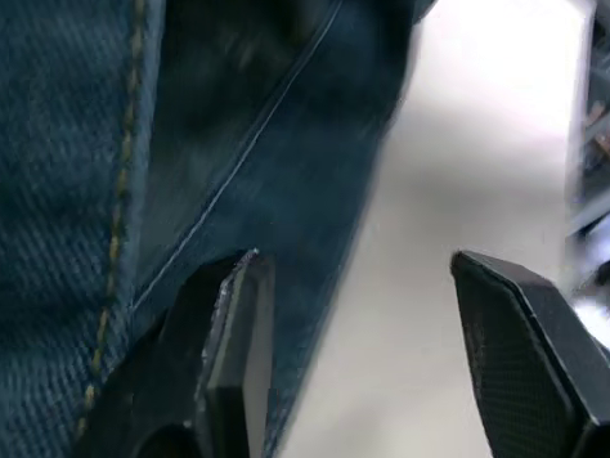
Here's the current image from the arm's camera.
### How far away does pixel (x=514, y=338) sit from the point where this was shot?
The camera is 67 mm from pixel (x=514, y=338).

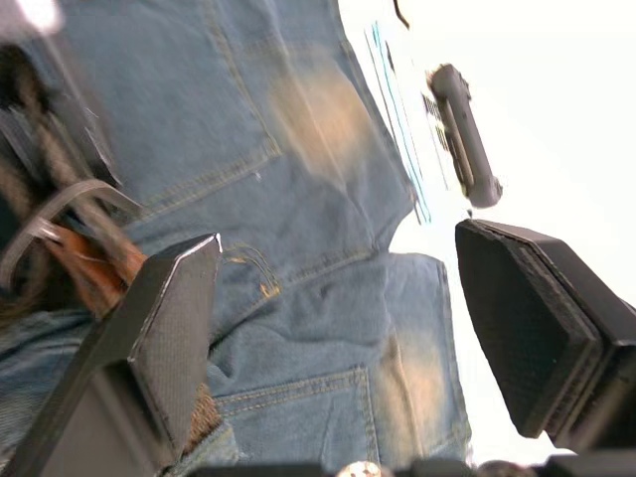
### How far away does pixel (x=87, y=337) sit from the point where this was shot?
The camera is 65 mm from pixel (x=87, y=337).

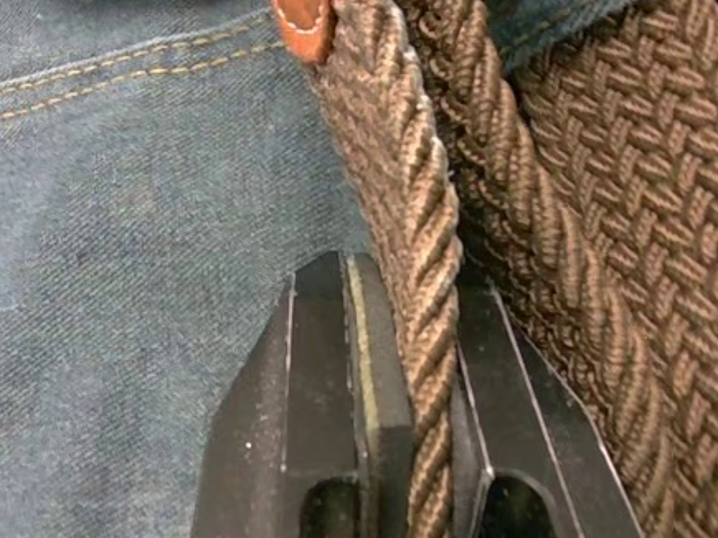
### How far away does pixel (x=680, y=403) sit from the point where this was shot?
The camera is 74 mm from pixel (x=680, y=403).

